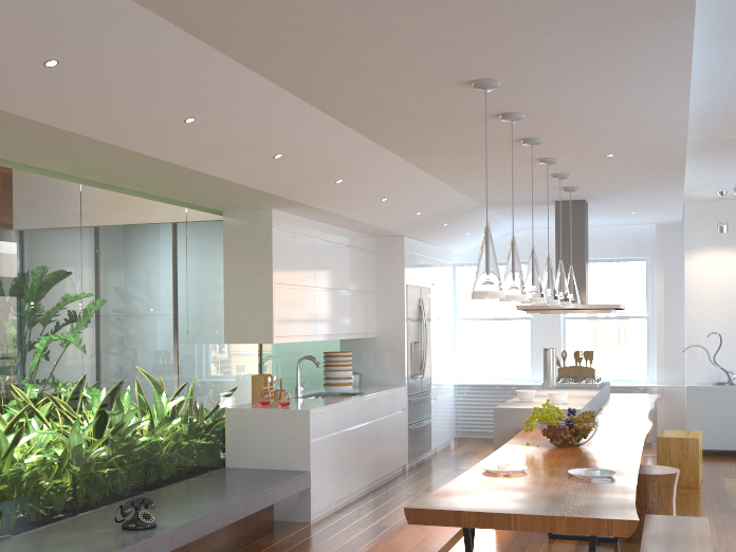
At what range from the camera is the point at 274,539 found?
241 inches

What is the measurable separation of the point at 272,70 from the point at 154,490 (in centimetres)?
306

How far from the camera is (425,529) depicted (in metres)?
4.67

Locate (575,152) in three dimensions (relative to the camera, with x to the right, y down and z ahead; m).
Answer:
(1.35, -0.80, 6.17)

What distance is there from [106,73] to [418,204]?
4.48 meters

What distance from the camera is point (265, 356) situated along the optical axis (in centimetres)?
763

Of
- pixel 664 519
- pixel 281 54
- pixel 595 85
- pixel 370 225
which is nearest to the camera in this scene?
pixel 281 54

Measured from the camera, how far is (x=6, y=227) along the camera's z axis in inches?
186

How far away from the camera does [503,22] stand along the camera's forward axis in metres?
3.48

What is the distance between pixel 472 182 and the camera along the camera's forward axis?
24.4ft

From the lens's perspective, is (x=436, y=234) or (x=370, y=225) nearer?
(x=370, y=225)

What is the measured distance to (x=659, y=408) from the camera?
10.7m

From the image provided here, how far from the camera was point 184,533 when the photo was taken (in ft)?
16.2

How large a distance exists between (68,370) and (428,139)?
2.47m

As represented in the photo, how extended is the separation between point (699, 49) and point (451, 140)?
163cm

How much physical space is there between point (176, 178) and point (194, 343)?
1515mm

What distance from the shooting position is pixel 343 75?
13.8 feet

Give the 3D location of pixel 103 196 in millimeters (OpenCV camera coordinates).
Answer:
(-1551, -466, 5525)

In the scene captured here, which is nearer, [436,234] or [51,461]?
[51,461]

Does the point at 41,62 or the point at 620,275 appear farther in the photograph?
the point at 620,275

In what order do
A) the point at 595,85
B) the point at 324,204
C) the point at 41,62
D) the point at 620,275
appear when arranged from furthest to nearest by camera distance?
the point at 620,275
the point at 324,204
the point at 595,85
the point at 41,62

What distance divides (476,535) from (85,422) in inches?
105

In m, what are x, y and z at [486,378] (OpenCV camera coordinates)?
(1.47, 1.26, 11.52)
